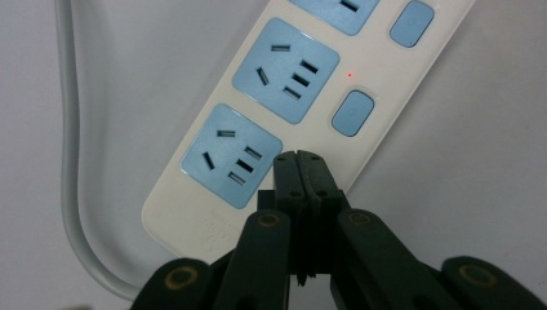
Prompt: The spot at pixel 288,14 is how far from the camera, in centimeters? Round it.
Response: About 12 centimeters.

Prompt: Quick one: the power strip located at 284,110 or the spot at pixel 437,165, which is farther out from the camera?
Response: Looks like the spot at pixel 437,165.

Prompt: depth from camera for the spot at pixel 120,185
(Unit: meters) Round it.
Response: 0.16 meters, roughly.

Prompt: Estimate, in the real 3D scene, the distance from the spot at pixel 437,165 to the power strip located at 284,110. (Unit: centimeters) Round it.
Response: Roughly 8 centimeters in a straight line.

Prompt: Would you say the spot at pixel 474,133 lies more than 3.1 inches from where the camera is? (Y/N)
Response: Y

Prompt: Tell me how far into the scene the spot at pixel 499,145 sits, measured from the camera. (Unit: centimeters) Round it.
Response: The spot at pixel 499,145 sits about 13 centimeters away.

